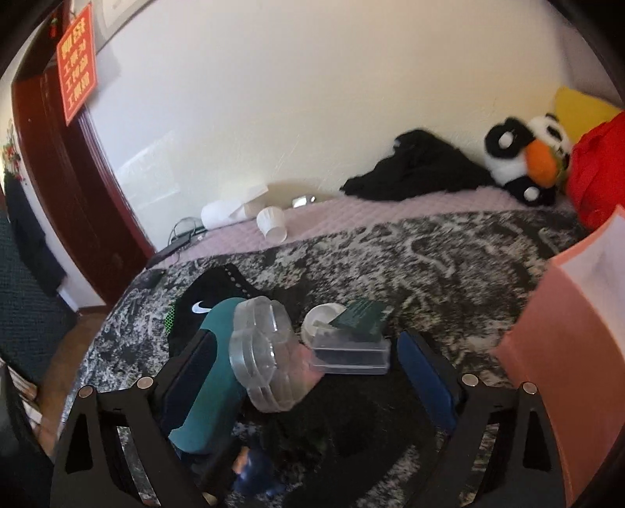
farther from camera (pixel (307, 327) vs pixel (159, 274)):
pixel (159, 274)
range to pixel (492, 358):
17.7 cm
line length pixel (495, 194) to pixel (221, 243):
62.7 cm
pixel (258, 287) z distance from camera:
36.8 cm
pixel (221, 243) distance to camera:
52.8 cm
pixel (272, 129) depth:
51.9 cm
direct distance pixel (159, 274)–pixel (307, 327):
44.3 cm
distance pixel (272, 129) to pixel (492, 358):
61.3 cm
